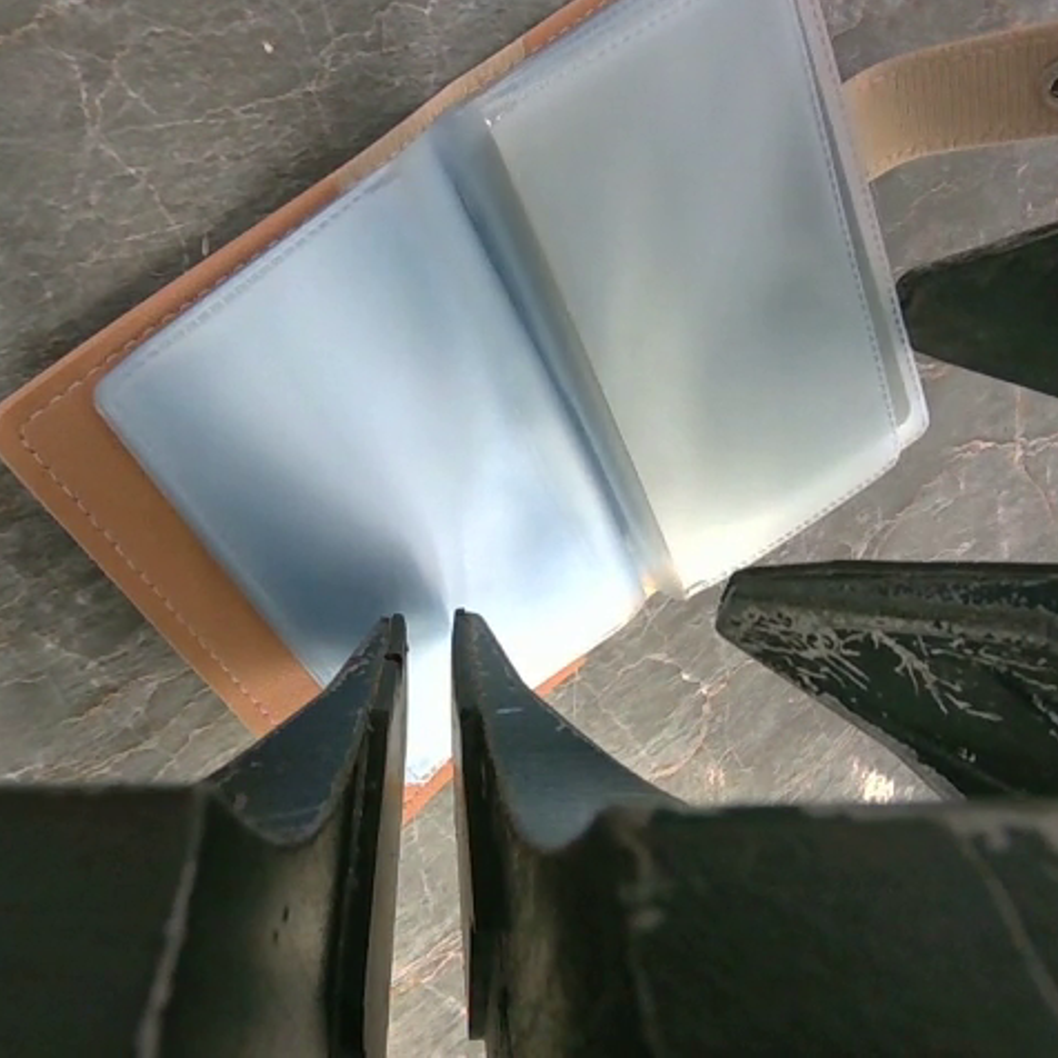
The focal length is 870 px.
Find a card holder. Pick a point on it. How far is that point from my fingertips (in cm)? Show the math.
Where the fingertips would meet: at (425, 642), depth ≈ 14.9 cm
Card holder: at (427, 401), depth ≈ 13.8 cm
Forward = object depth − fingertip depth = 13.8 − 14.9 = -1.1 cm
Right of the fingertips ≈ 0.0 cm
Down from the fingertips ≈ -4.0 cm
Total distance = √(forward² + right² + down²) = √((-1.1)² + 0.0² + (-4.0)²) = 4.1 cm
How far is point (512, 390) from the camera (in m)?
0.14
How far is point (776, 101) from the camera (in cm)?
13.7
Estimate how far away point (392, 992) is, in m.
0.18
